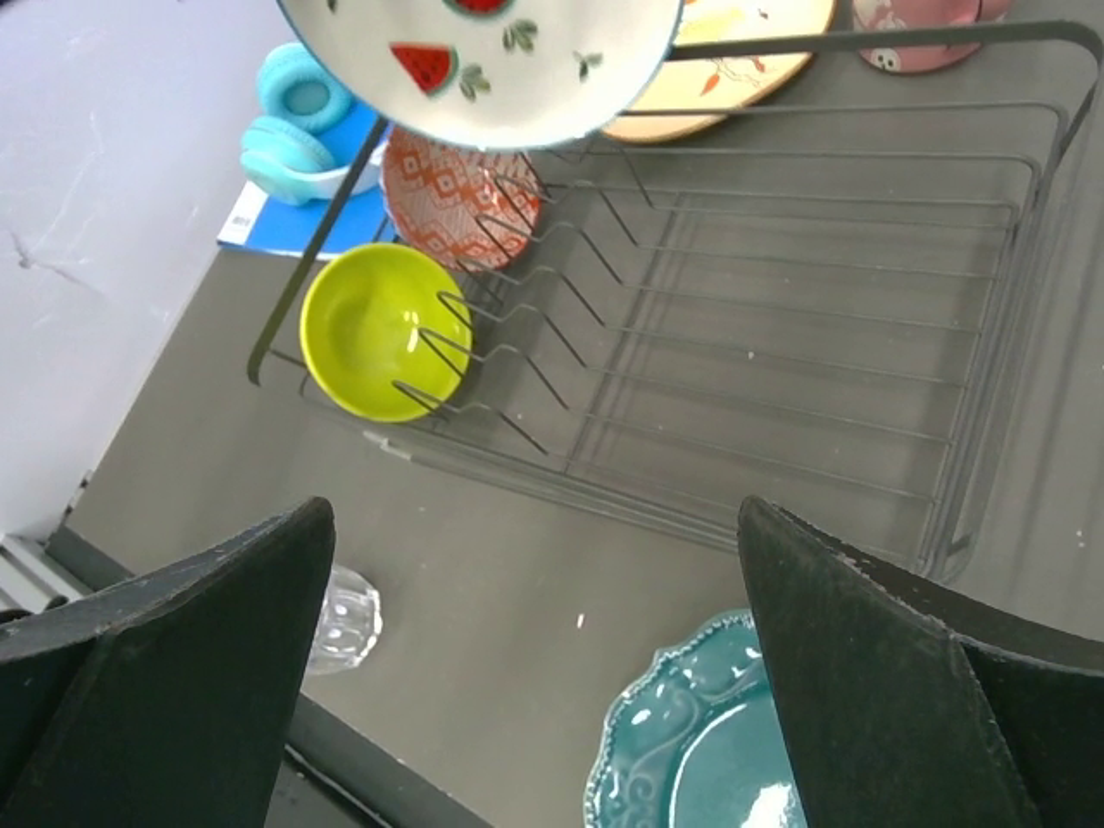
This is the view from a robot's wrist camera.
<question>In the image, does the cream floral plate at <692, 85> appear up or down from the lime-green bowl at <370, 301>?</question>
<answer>Up.</answer>
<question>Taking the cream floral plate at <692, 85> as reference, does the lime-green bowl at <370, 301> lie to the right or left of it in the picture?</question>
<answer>Left.</answer>
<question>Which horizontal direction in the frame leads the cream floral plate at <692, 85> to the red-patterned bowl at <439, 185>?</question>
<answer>Left.</answer>
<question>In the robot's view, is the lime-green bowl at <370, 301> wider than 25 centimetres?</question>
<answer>No.</answer>
